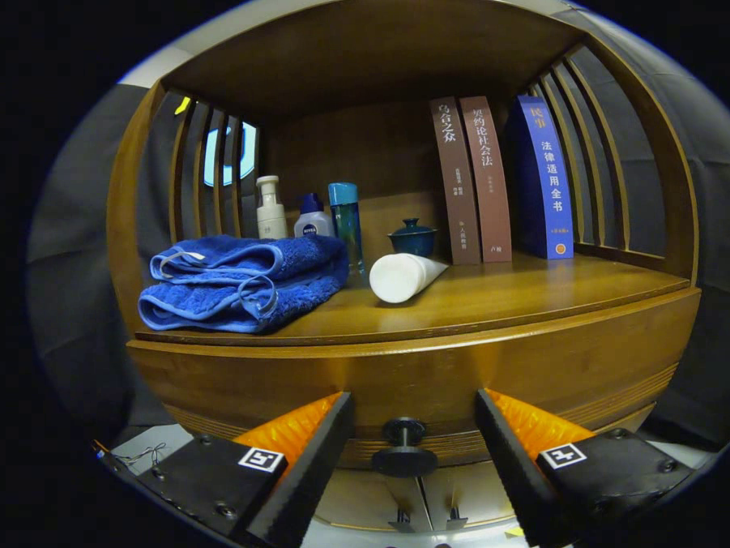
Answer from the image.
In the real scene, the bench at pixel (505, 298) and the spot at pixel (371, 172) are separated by 39.3 cm, point to point.
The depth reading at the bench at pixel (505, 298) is 16.3 cm.
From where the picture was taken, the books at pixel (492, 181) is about 28.7 cm away.
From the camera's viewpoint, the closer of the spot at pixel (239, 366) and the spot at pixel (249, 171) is the spot at pixel (239, 366).
